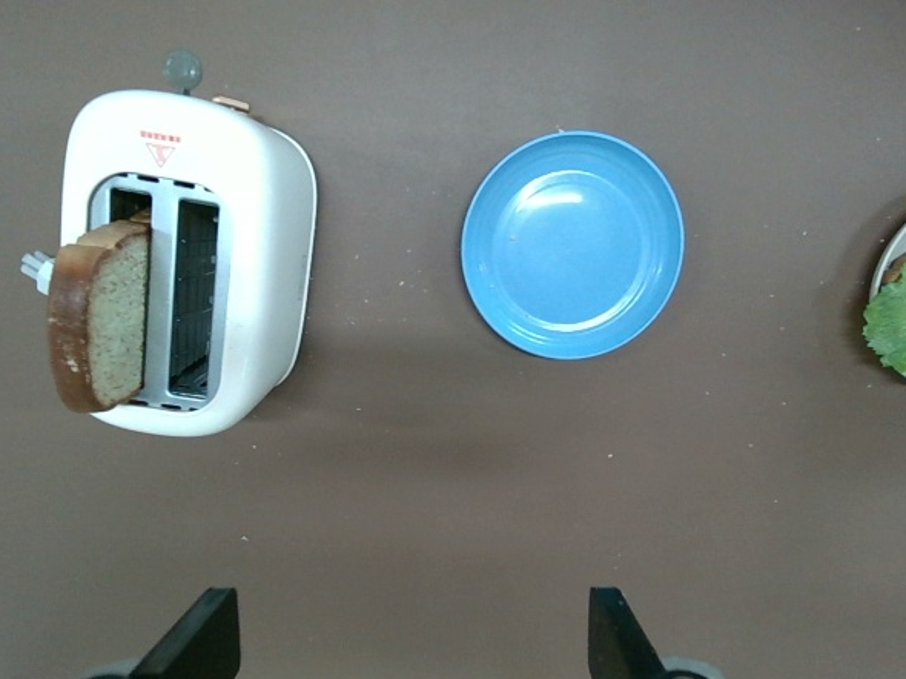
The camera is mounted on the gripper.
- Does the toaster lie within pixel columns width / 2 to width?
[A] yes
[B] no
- [B] no
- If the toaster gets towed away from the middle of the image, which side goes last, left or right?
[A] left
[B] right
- [B] right
